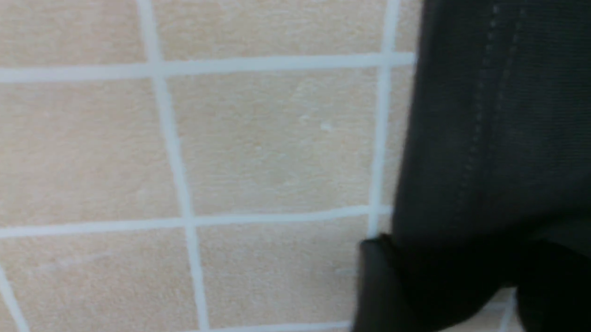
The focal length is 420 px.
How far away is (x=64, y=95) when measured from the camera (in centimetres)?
8.8

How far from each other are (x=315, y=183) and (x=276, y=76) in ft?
0.096

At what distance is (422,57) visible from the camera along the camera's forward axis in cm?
9.3

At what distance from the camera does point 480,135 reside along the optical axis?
10.0 centimetres

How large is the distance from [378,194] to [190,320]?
0.216ft

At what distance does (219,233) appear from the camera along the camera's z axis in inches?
4.32

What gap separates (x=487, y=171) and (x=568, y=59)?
3.0cm

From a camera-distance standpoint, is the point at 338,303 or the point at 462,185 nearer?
the point at 462,185

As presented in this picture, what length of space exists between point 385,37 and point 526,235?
66 mm

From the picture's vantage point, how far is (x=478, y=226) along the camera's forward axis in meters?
0.110

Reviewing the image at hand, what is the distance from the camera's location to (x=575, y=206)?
4.33 inches

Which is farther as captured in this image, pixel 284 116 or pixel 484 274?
pixel 484 274

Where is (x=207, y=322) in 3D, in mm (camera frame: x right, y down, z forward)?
(-26, 46, 124)

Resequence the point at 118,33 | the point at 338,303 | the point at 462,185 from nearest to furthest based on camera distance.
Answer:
the point at 118,33
the point at 462,185
the point at 338,303

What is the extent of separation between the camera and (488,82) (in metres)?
0.095

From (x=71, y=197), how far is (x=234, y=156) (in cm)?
3.9

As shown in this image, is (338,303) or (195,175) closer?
(195,175)

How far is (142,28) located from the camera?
0.084 meters

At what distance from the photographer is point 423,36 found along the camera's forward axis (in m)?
0.092

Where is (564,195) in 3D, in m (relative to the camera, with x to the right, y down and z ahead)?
(0.069, 0.008, 0.108)

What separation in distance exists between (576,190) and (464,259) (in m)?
0.033

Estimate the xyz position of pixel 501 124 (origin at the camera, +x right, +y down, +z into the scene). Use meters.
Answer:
(0.048, -0.010, 0.099)

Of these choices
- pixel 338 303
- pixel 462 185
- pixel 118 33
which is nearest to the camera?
pixel 118 33
